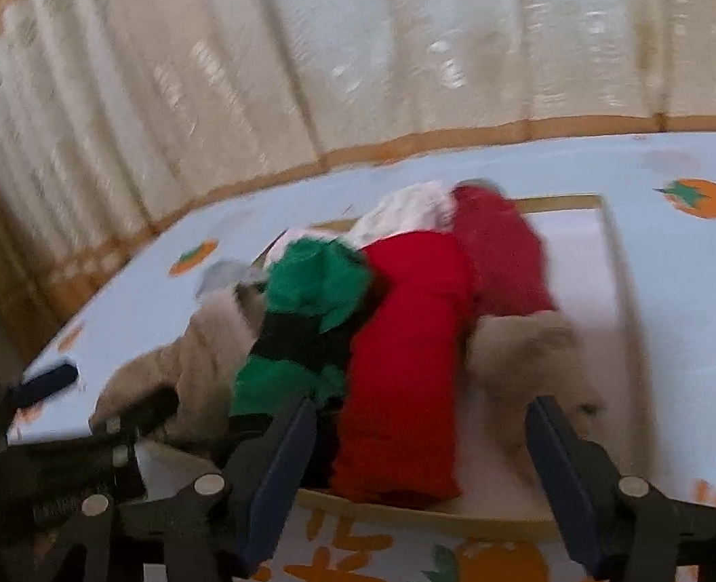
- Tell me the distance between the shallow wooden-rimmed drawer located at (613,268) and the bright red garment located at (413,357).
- 161 millimeters
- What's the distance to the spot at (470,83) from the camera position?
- 482 millimeters
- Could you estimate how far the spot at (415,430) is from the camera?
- 172 millimeters
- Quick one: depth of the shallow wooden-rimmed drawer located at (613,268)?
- 243 millimeters
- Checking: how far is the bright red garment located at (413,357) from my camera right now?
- 193 millimeters
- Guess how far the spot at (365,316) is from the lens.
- 222 millimeters
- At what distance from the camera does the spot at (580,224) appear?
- 289 millimeters
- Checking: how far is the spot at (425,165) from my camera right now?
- 536 millimeters
